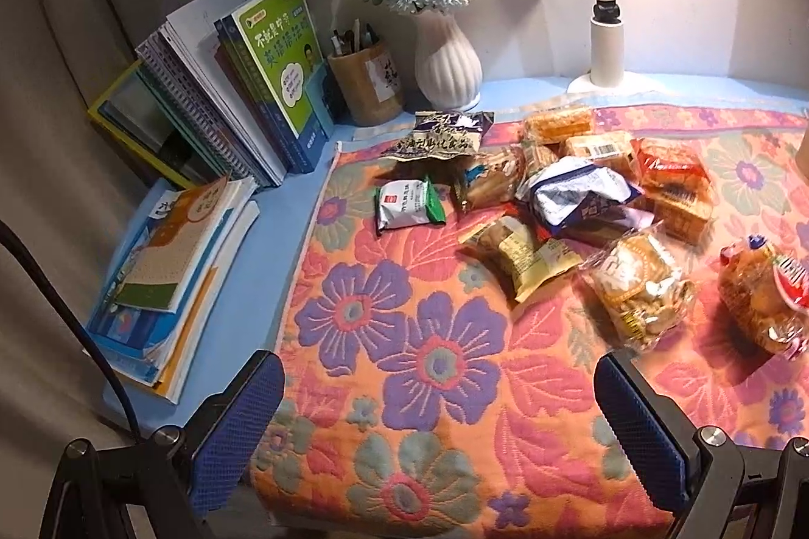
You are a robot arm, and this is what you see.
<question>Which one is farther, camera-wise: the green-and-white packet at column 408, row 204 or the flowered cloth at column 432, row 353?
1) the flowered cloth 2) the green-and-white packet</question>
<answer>2</answer>
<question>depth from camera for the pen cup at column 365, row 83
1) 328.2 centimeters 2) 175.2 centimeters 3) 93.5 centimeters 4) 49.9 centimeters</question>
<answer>4</answer>
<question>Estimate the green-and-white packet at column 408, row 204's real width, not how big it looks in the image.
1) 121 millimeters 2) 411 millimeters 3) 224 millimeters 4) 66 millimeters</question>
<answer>4</answer>
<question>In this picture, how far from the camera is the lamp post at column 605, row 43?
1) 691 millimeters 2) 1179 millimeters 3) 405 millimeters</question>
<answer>3</answer>
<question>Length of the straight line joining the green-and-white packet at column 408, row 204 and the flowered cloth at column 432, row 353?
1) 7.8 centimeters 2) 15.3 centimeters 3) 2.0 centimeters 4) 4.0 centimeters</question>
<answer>2</answer>
